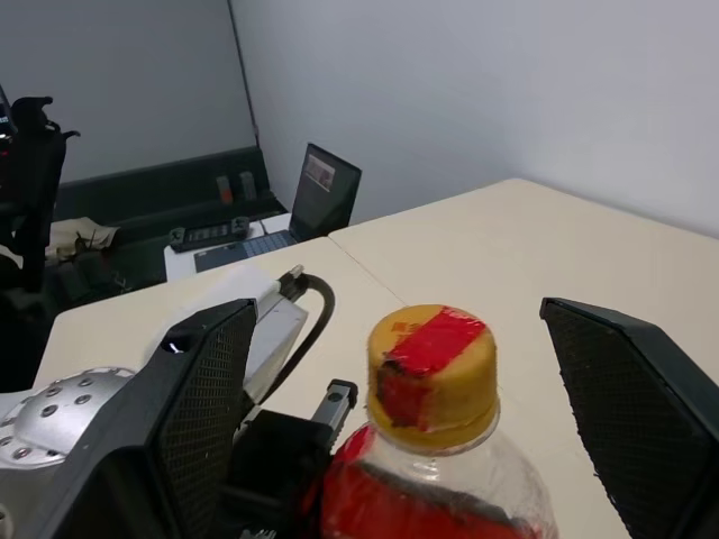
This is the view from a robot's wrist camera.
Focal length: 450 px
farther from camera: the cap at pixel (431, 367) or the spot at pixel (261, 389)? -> Probably the spot at pixel (261, 389).
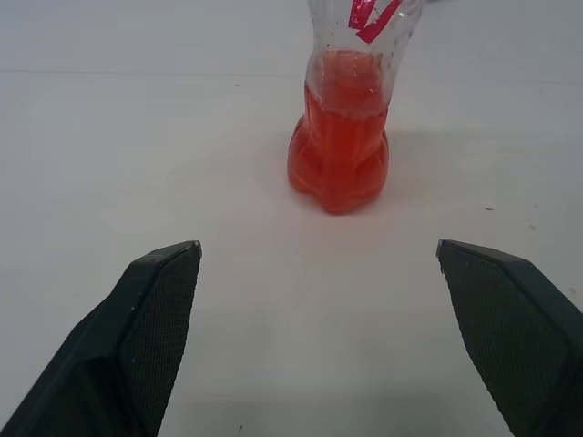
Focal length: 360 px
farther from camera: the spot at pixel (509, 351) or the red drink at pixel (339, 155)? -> Probably the red drink at pixel (339, 155).
